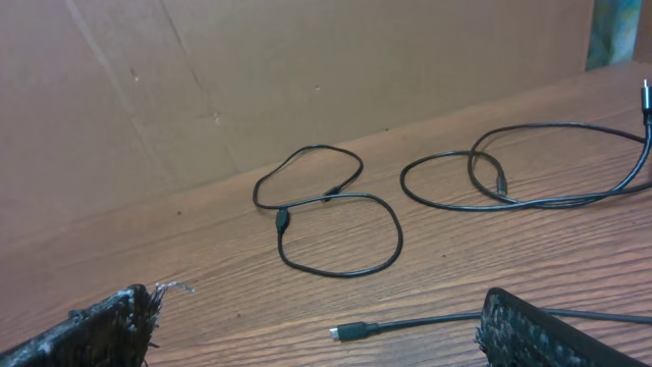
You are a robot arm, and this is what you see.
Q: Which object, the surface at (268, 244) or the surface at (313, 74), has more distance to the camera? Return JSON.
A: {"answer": "surface at (313, 74)"}
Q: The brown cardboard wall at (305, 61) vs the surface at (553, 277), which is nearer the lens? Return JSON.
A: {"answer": "surface at (553, 277)"}
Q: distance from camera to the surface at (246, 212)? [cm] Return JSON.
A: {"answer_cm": 51.1}
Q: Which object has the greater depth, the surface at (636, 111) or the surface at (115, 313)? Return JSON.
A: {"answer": "surface at (636, 111)"}
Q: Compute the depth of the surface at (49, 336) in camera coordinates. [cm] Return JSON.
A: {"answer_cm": 6.3}
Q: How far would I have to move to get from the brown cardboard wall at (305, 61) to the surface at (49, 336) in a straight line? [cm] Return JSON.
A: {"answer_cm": 55.5}
